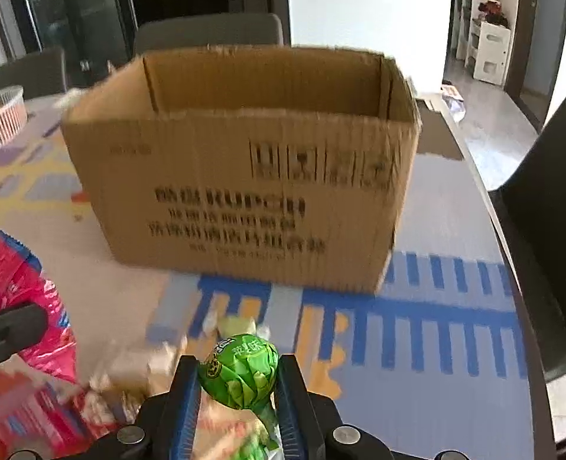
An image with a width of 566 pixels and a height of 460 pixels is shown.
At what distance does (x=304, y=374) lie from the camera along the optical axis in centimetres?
23.4

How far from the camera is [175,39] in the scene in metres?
0.73

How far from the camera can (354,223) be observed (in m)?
0.23

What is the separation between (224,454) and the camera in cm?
15.9

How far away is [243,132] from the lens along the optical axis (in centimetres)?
19.4

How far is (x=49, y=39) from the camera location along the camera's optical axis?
4.887 ft

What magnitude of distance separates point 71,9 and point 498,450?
208.9 centimetres

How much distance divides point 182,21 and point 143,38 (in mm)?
105

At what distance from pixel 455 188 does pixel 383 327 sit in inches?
8.51

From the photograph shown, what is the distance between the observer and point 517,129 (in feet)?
7.21

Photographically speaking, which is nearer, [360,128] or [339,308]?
[360,128]

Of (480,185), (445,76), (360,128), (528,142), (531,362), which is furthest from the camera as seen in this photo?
(445,76)

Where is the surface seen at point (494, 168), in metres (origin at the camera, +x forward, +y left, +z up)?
(1.781, -1.189, 0.365)

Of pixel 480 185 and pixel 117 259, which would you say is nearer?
pixel 117 259

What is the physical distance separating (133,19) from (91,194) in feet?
5.11

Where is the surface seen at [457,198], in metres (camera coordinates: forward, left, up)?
(0.374, -0.195, 0.038)

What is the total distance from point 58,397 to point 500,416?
31.6 centimetres

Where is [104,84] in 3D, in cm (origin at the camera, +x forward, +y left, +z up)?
(25.4, 14.0, 12.3)

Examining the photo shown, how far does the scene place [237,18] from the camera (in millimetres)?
708

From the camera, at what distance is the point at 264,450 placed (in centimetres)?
17.9

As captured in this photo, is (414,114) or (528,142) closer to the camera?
(414,114)

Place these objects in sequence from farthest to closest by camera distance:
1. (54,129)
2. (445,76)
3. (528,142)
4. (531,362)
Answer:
(445,76) > (528,142) > (54,129) > (531,362)

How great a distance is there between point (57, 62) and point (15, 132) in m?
0.29
